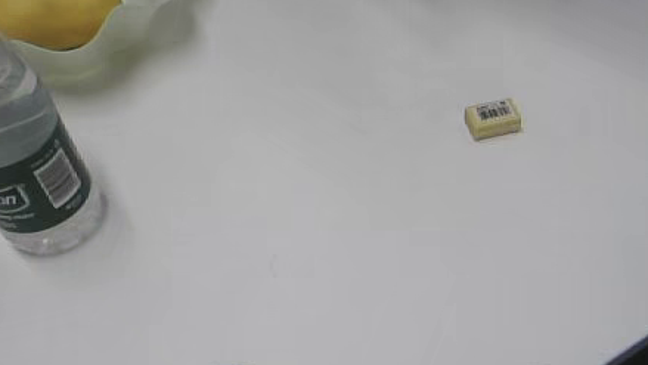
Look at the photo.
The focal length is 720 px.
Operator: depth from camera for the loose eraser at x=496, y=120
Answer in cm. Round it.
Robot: 47
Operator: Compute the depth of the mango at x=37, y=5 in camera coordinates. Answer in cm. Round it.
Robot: 50
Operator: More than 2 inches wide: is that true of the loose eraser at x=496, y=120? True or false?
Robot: false
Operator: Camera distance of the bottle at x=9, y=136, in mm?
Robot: 359
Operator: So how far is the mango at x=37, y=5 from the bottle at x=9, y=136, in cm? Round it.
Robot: 19
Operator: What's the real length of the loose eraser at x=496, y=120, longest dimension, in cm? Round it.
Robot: 3
